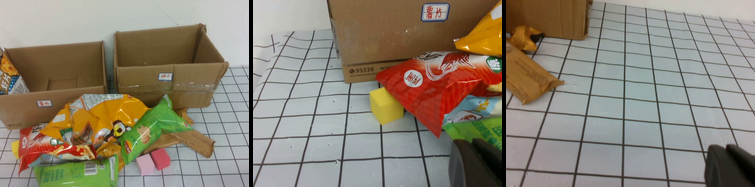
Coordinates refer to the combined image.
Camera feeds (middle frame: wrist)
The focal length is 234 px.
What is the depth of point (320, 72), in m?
0.415
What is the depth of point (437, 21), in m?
0.329
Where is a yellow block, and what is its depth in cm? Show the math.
Pixel: (385, 105)
Opposite edges: (379, 88), (392, 121)
Span in the image = √((392 − 379)² + (121 − 88)²) = 35 px
Real span ≈ 4.6 cm
Depth = focal length × real span ÷ span in the image = 234 × 4.6 ÷ 35 = 30.8 cm
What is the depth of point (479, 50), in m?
0.253
